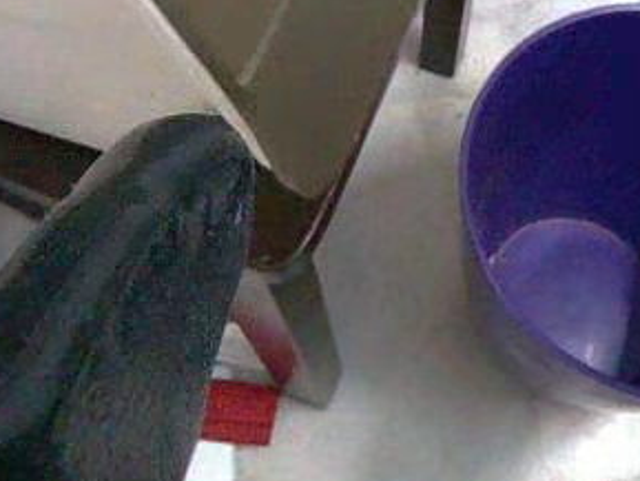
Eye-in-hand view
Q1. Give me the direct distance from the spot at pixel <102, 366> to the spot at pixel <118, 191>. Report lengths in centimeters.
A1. They're about 1.8 centimeters apart.

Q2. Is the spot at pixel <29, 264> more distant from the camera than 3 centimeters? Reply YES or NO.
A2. YES

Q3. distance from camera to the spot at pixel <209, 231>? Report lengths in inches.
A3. The spot at pixel <209, 231> sits about 3.6 inches away.

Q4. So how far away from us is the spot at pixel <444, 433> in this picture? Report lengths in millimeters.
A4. Depth: 783 millimeters.

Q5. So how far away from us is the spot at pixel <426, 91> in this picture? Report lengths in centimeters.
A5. Estimated at 88.2 centimeters.

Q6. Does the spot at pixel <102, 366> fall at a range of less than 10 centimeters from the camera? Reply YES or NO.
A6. YES

